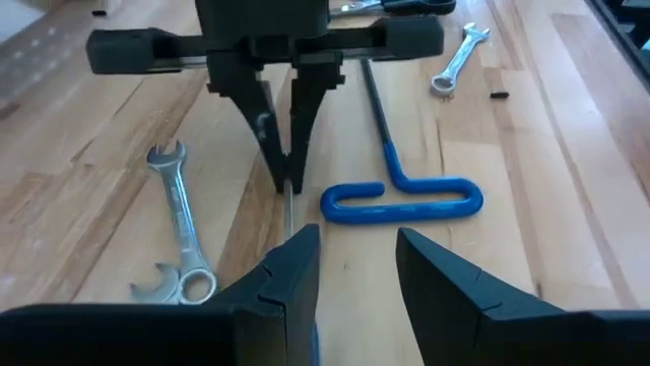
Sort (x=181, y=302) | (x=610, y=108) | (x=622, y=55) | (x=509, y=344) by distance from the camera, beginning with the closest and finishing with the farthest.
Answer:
(x=509, y=344) < (x=181, y=302) < (x=610, y=108) < (x=622, y=55)

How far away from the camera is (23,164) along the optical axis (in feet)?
0.764

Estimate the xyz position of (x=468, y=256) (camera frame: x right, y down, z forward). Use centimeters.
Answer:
(8.3, 4.2, 19.3)

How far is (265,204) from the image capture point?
21.4 cm

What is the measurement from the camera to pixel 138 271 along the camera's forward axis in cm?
18.6

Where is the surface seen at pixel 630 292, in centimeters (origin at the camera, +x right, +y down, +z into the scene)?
(16.8, 5.9, 18.1)

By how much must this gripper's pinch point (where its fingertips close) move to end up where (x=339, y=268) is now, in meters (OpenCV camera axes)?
(-0.003, 0.028, 0.079)

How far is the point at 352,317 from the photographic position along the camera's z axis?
0.172 m

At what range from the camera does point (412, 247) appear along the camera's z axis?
0.086 metres

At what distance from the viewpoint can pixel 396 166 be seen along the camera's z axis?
225 mm

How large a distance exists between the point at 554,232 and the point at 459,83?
14.9cm

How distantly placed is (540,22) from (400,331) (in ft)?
1.210

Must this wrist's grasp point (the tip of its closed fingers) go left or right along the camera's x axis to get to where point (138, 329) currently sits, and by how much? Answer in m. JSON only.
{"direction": "left", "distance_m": 0.030}

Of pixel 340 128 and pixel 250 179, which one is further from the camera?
pixel 340 128

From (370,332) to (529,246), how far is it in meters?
0.111

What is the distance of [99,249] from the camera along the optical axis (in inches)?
7.64

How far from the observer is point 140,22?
0.351 meters

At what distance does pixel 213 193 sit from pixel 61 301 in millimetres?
99

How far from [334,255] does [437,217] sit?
0.069 meters

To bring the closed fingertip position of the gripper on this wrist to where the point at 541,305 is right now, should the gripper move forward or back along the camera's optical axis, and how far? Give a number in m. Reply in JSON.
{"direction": "back", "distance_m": 0.051}

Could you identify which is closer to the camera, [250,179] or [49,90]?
[250,179]

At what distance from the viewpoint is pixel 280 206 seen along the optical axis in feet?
0.698

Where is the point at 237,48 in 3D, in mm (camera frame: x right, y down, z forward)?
(-47, -72, 171)

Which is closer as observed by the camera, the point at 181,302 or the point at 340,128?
the point at 181,302

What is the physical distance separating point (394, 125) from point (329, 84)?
3.63 inches

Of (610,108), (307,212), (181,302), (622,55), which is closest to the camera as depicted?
(181,302)

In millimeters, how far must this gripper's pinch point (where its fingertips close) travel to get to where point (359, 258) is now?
86
